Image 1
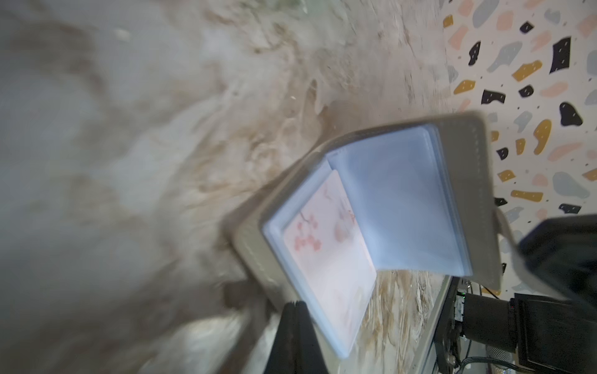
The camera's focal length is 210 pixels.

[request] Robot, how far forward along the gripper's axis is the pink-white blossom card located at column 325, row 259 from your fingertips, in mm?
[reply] 19 millimeters
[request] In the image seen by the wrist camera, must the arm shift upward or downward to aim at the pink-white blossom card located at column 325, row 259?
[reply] Up
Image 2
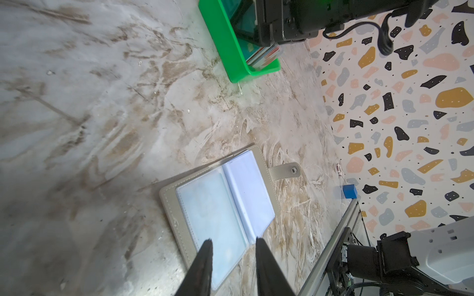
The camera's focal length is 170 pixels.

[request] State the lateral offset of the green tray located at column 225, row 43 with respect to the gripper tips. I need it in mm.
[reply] Left by 9 millimeters
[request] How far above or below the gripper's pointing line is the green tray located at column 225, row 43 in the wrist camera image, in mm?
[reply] Up by 114 millimeters
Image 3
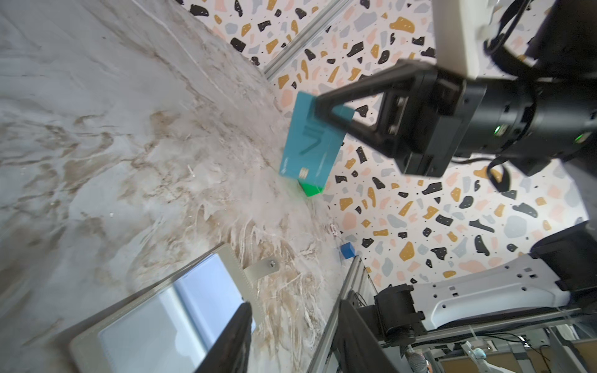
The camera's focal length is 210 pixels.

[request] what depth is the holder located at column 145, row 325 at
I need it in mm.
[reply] 165 millimeters
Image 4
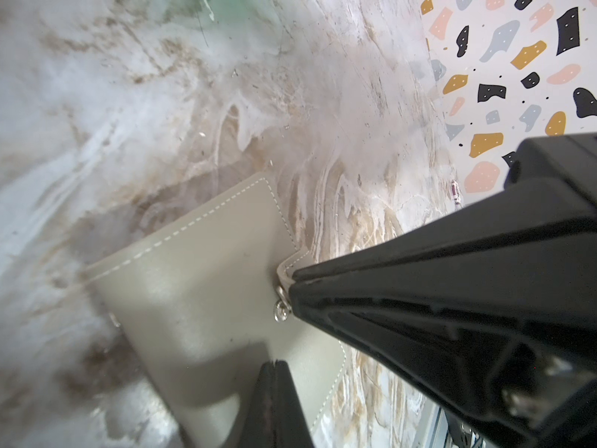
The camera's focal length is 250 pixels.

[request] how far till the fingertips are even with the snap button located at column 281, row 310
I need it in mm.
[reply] 18 millimeters
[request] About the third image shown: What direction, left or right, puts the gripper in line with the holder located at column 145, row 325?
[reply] Left
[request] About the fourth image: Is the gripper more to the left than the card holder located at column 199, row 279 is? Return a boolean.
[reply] False
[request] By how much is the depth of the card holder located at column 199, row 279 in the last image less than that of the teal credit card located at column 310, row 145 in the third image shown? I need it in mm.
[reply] 128 millimeters
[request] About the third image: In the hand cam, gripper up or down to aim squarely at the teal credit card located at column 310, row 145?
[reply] Up
